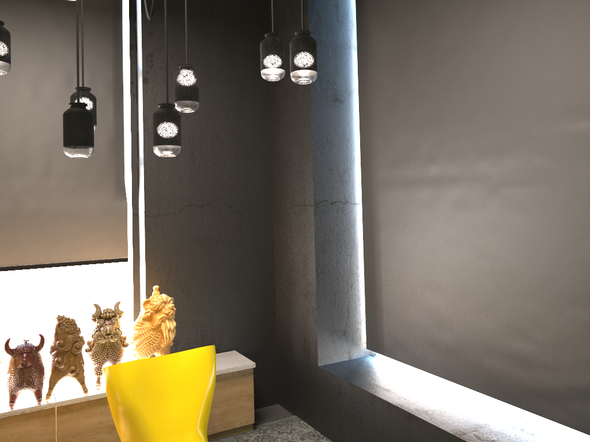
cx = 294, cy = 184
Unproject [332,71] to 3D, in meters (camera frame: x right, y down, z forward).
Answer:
(0.29, -0.89, 4.01)

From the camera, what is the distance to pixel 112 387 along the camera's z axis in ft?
9.06

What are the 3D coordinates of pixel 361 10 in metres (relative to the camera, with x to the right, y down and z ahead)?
(0.53, -1.38, 4.04)

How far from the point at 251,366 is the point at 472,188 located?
2084mm

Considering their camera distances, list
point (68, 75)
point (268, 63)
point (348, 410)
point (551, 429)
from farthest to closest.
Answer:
point (68, 75), point (348, 410), point (551, 429), point (268, 63)

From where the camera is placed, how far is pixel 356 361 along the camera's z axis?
391cm

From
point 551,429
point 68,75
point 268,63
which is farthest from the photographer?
point 68,75

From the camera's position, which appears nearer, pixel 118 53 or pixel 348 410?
pixel 348 410

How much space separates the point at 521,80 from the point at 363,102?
1.42m

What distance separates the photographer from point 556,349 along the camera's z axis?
262 centimetres

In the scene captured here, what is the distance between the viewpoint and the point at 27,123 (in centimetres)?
375

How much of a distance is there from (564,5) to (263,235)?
2802 millimetres

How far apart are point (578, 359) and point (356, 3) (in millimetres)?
2941

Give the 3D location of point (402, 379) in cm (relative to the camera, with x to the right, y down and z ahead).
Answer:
(74, 134, 350)

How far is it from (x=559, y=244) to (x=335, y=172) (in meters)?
1.77

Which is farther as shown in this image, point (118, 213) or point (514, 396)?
point (118, 213)

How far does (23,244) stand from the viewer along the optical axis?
146 inches

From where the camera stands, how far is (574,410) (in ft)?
8.31

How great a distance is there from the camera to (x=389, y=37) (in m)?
3.75

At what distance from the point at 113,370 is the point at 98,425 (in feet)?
2.78

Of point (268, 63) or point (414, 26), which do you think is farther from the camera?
point (414, 26)

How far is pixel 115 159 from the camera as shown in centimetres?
405

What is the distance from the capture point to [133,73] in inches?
163
